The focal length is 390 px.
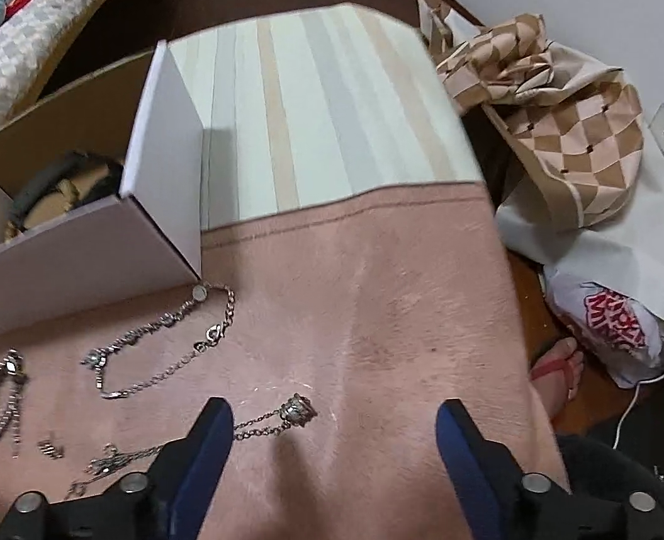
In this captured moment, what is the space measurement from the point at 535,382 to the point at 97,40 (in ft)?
6.94

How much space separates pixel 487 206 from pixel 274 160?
0.12 metres

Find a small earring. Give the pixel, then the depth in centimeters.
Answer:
(50, 447), 14.9 centimeters

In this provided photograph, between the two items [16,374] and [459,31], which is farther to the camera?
[459,31]

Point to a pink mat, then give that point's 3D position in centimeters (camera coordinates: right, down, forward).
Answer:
(388,317), at (2.4, 2.1, 16.6)

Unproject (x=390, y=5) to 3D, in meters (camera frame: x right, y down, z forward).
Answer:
(0.209, -0.976, 1.174)

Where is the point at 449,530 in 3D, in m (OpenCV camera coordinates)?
(0.047, 0.101, 0.122)

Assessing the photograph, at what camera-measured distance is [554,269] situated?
555mm

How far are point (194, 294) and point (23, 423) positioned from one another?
0.13 meters

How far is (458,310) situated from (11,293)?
0.22 m

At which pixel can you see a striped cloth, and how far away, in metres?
[330, 110], 0.230 metres

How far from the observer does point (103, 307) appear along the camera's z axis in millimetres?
183

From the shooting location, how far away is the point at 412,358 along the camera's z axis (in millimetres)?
157

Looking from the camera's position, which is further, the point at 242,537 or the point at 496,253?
the point at 496,253

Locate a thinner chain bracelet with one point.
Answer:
(167, 340)

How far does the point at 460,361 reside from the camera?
0.507ft

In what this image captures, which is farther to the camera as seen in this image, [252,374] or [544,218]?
[544,218]

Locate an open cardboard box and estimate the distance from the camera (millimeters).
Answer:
[72, 267], 147 millimeters

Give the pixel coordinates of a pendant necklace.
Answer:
(268, 422)

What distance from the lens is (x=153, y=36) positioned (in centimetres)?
126.3

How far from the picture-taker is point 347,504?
13.1cm

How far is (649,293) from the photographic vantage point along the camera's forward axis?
0.39 meters

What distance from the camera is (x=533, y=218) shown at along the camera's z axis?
0.57 metres
